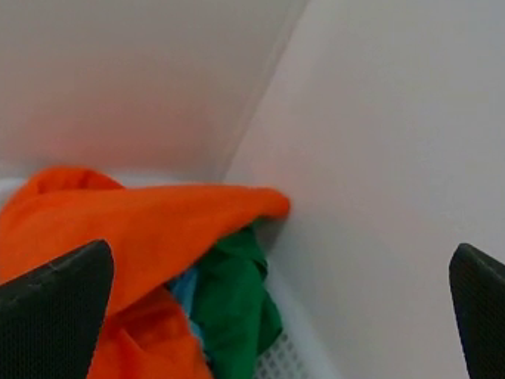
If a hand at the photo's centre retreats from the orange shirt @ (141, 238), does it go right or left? Right.
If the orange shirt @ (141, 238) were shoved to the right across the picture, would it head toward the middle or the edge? The middle.
